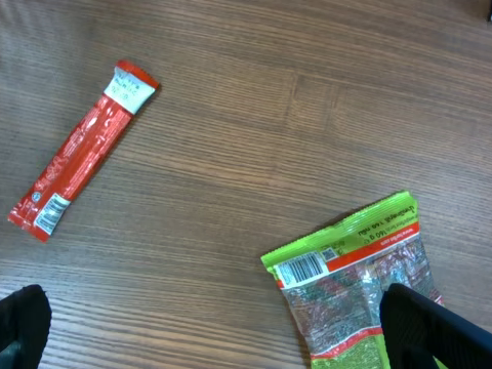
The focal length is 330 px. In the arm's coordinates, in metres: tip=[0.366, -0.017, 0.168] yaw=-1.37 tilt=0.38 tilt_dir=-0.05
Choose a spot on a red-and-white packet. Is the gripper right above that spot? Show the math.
Red-and-white packet: pixel (37, 211)
Spot straight below the gripper: (194, 207)
Error right in the picture ≈ -0.121 m
Error up in the picture ≈ -0.001 m
Picture right, in the arm's axes = (cos(yaw), sin(yaw)) = (cos(-1.37), sin(-1.37)) = (0.199, -0.980)
Picture up, in the arm's axes = (-sin(yaw), cos(yaw)) = (0.980, 0.199)
Move = error right · picture right + error up · picture up = -0.121 · (0.199, -0.980) + (-0.001) · (0.980, 0.199) = (-0.025, 0.118) m
Goal = tip + move = (0.366, -0.017) + (-0.025, 0.118) = (0.341, 0.101) m
Distance to move = √((-0.025)² + 0.118²) = 0.121 m
Lined up (within 0.02 m)? 0.121 ≥ 0.02, so no
